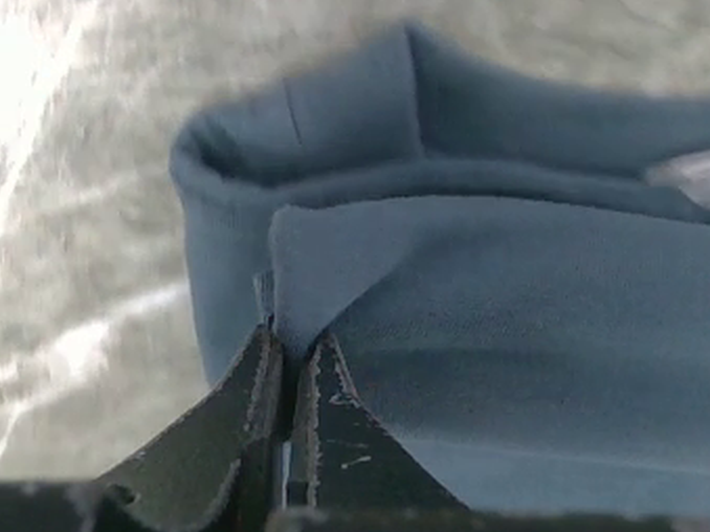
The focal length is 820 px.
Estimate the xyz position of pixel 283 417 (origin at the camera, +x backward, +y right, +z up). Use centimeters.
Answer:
(-10.1, -0.9, -1.9)

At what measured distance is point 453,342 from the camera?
15.6 centimetres

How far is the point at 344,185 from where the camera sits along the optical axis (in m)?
0.164

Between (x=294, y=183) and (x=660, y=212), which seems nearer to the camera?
(x=294, y=183)

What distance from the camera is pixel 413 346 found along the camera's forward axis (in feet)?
0.507

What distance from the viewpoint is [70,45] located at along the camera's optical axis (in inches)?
6.08

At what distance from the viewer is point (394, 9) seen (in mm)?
164

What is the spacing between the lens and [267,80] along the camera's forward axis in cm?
16.6

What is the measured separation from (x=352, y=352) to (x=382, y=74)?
58mm

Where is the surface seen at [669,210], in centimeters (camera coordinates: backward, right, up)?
(-19.3, 7.4, 1.3)

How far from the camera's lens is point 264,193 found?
0.531 ft

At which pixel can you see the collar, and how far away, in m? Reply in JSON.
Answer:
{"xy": [357, 109], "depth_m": 0.166}

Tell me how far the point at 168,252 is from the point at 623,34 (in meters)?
0.110

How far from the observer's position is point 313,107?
6.52 inches

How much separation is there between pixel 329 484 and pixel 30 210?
0.116m

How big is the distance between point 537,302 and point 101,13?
99mm

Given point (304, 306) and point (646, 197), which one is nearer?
point (304, 306)
